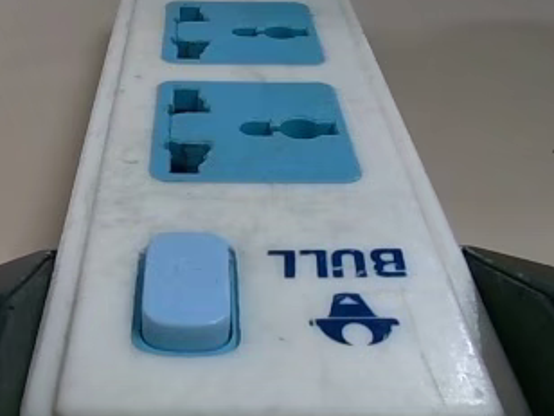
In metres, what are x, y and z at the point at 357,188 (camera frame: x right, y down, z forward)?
(0.012, -0.003, 0.112)

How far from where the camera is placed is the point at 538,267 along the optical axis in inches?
3.65

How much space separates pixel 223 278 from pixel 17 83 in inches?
5.73

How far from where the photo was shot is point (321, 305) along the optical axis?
9.0cm

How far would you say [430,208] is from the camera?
0.110 metres

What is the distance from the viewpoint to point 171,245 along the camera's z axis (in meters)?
0.092

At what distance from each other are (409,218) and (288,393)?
0.038m

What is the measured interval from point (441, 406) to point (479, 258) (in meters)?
0.027

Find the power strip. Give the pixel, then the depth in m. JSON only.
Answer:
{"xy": [259, 177], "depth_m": 0.113}

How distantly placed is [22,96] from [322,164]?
11.9cm

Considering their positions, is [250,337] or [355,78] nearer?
[250,337]

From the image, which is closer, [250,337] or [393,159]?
[250,337]

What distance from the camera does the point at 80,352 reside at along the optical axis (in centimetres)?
8.0

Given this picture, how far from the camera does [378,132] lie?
12.8cm

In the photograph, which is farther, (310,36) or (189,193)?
(310,36)

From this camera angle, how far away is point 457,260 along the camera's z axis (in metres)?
0.100

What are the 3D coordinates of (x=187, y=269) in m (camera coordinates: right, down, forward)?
(-0.011, 0.008, 0.088)

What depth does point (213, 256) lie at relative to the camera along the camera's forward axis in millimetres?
91
